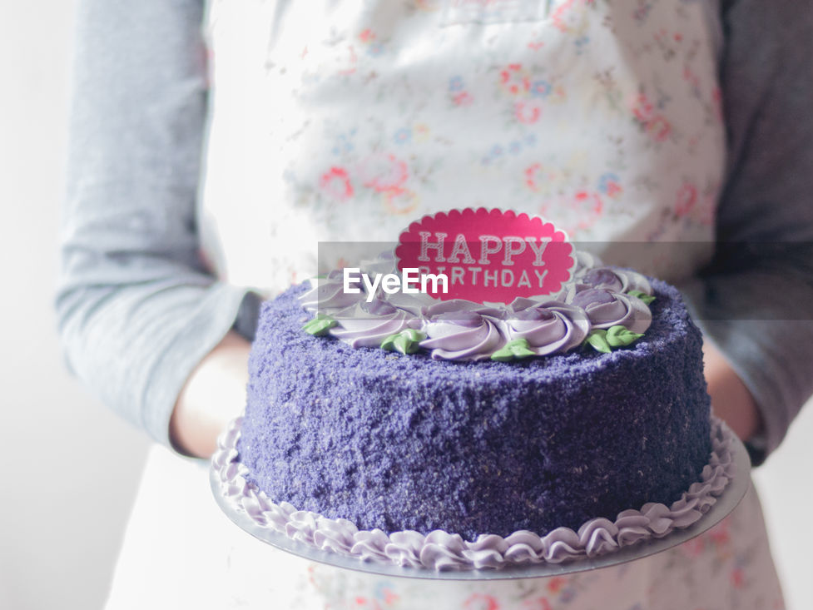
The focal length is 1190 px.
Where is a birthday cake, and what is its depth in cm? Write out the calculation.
Location: (478, 420)
Endpoints: (227, 433), (709, 412)
Apparent size = √((709 - 227)² + (433 - 412)²) = 482 px
Physical size ≈ 24.2 cm
Distance = focal length · physical size / apparent size = 1190 · 24.2 / 482 = 59.7 cm
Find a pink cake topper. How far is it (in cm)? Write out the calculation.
Location: (488, 254)
Endpoints: (398, 245), (572, 262)
Apparent size = √((572 - 398)² + (262 - 245)²) = 175 px
Physical size ≈ 9.4 cm
Distance = focal length · physical size / apparent size = 1190 · 9.4 / 175 = 63.9 cm
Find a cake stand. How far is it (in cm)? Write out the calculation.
Location: (513, 569)
Endpoints: (240, 527), (743, 497)
Apparent size = √((743 - 240)² + (527 - 497)²) = 504 px
Physical size ≈ 24.8 cm
Distance = focal length · physical size / apparent size = 1190 · 24.8 / 504 = 58.6 cm
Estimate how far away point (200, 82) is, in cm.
84.1
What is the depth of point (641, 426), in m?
0.60
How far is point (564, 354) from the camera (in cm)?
60.7
